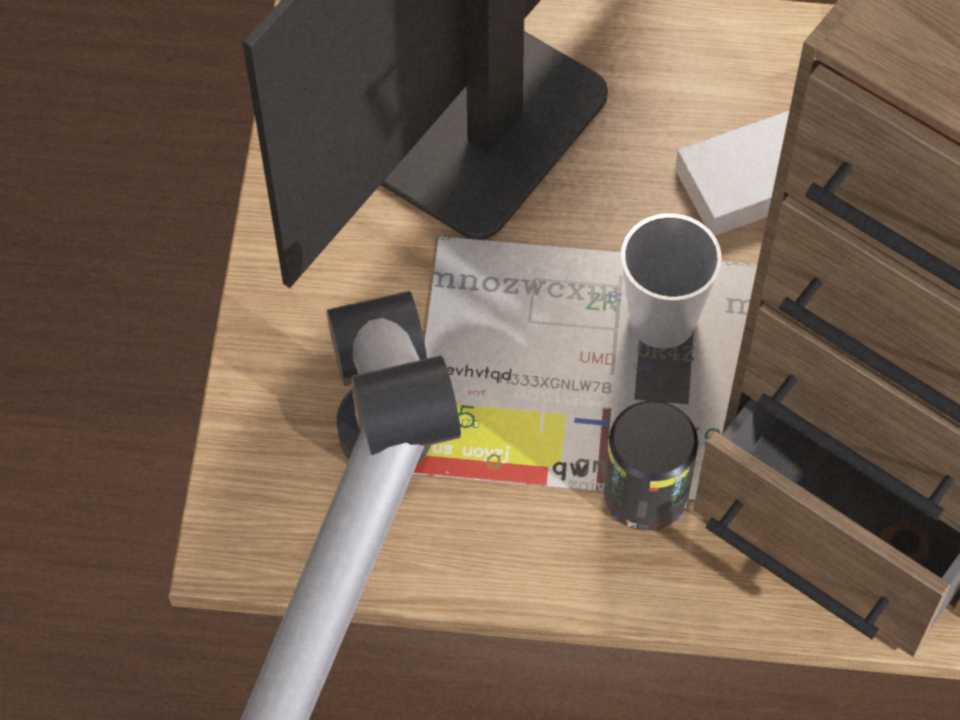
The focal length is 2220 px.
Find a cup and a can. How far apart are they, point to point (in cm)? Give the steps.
Cup: at (669, 271), depth ≈ 200.0 cm
Can: at (650, 465), depth ≈ 182.6 cm
Gap across the image ≈ 16.9 cm
Depth gap = 200.0 - 182.6 = 17.4 cm
Straight-line distance = √(gap across the image² + depth gap²) = √(16.9² + 17.4²) = 24.3 cm
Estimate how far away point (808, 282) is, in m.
1.60
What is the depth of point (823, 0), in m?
3.34
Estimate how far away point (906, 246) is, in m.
1.43
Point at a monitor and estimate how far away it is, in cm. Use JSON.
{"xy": [383, 97], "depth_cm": 187.2}
